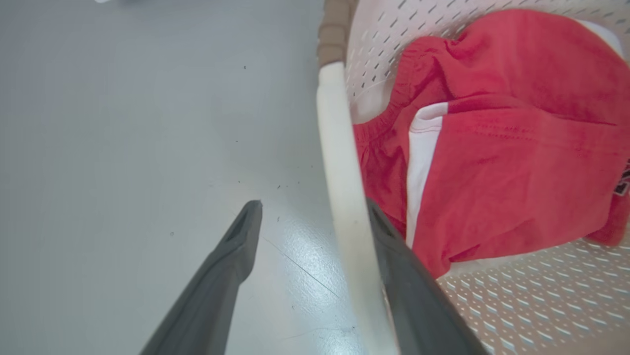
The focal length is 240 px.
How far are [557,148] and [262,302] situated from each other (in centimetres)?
26.7

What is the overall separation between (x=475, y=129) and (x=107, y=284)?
364 millimetres

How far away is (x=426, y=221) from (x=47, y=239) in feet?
1.235

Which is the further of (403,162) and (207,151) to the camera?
(207,151)

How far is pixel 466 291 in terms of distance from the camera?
0.568 feet

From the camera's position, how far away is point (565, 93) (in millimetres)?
151

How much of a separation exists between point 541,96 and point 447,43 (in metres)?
0.073

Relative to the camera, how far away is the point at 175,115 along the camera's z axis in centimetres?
22.9

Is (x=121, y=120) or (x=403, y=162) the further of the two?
(x=121, y=120)

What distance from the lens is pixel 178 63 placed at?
0.225 m

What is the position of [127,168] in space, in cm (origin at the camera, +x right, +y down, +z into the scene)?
(-18.5, -0.1, 23.5)

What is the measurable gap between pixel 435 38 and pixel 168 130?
0.239m

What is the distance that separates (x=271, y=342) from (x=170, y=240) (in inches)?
5.78

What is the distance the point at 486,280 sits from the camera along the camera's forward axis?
0.179 metres

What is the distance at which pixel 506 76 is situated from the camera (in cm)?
14.8

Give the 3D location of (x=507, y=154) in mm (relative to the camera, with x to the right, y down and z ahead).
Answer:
(116, -9, 140)

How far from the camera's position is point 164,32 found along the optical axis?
0.223 meters

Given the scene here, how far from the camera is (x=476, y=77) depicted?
147mm

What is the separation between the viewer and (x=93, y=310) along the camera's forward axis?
0.248 meters

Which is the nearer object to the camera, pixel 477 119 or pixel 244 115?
pixel 477 119

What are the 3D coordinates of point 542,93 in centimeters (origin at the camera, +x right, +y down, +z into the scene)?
(15.3, -5.1, 15.4)
